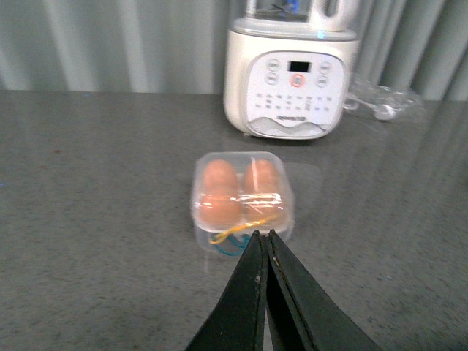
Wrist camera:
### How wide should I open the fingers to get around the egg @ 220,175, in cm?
3.6 cm

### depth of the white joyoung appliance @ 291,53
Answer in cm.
40.3 cm

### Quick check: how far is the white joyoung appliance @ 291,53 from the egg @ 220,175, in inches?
8.5 in

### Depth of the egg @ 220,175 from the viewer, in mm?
311 mm

